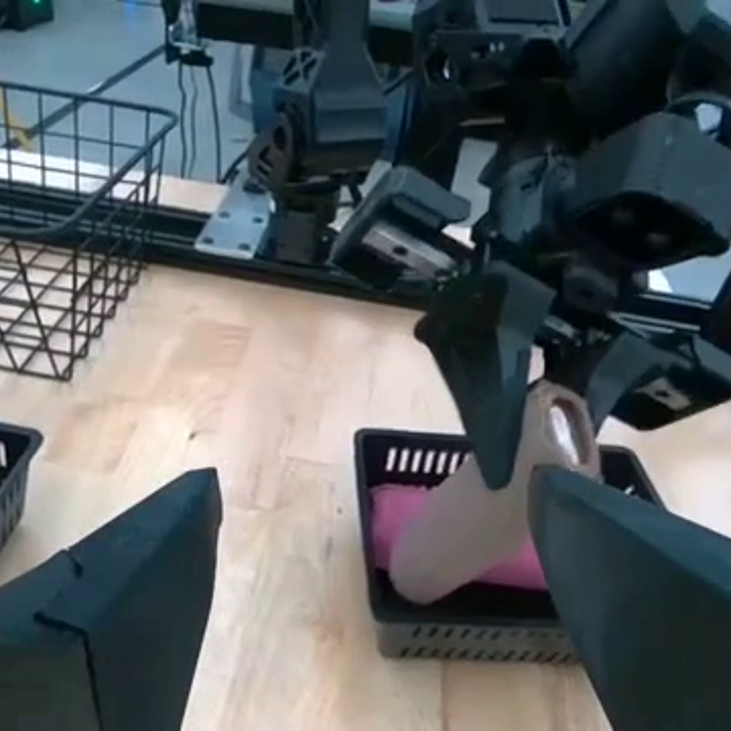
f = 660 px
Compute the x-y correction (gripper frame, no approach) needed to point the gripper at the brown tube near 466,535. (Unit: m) The gripper should go 0.046 m right and 0.086 m down.
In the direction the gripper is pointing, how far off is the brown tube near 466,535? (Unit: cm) The brown tube near 466,535 is 11.5 cm ahead.
